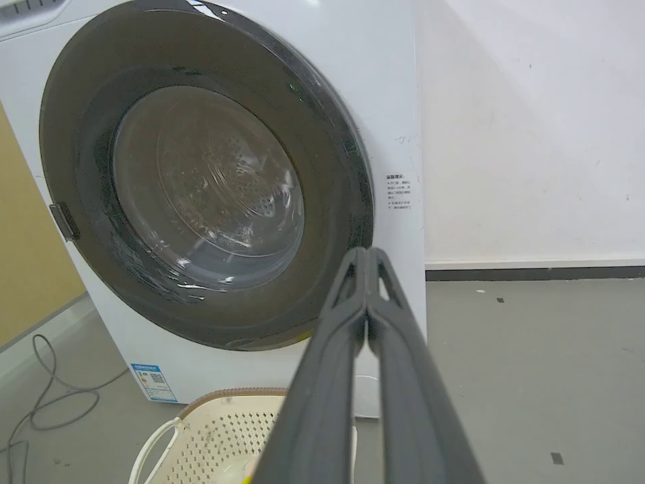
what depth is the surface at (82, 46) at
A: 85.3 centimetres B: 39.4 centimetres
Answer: B: 39.4 centimetres
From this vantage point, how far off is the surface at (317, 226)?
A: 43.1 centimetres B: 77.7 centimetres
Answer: A: 43.1 centimetres
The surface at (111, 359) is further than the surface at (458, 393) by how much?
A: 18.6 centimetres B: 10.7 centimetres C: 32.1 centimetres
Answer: C: 32.1 centimetres
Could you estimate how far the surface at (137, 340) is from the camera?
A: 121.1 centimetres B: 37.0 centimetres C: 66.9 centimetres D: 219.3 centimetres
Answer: C: 66.9 centimetres
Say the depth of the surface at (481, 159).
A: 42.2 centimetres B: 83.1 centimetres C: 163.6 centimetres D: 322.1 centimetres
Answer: B: 83.1 centimetres
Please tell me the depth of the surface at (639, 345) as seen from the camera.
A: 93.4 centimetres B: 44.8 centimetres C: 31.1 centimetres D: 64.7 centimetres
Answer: D: 64.7 centimetres
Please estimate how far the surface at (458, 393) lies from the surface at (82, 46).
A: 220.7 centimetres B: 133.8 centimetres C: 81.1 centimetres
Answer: C: 81.1 centimetres
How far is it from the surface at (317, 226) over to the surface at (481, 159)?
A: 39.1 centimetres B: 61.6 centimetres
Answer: B: 61.6 centimetres
